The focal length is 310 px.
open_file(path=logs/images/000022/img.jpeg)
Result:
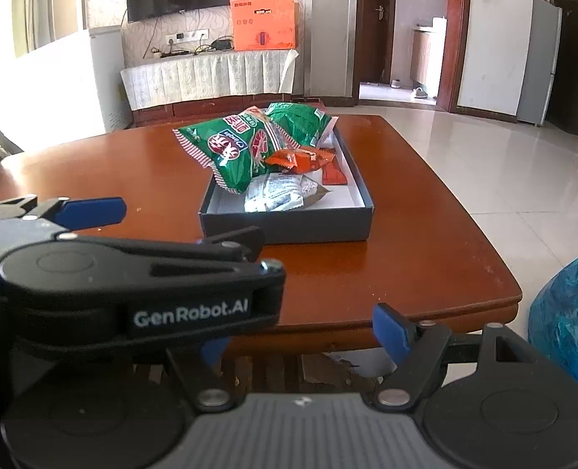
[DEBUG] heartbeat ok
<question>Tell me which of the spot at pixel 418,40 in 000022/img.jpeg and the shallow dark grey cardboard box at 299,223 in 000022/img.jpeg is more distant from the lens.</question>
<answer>The spot at pixel 418,40 in 000022/img.jpeg</answer>
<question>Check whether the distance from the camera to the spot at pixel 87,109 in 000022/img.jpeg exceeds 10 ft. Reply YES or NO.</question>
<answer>NO</answer>
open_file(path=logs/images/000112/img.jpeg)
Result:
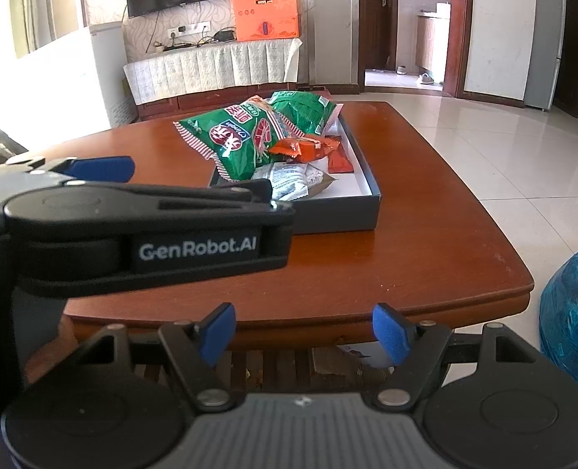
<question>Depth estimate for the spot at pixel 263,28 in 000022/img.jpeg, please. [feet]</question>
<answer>Around 5.1 ft</answer>
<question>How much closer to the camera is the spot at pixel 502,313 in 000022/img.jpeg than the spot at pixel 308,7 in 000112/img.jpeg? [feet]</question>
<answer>5.0 ft</answer>
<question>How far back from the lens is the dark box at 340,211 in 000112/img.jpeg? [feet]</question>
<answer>Around 0.9 ft</answer>
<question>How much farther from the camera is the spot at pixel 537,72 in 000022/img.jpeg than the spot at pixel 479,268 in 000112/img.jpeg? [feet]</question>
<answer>6.0 ft</answer>
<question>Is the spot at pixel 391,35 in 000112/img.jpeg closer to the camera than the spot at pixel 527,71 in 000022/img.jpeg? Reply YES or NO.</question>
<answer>NO</answer>
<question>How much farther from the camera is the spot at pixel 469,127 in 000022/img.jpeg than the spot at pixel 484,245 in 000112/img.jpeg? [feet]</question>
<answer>5.9 ft</answer>
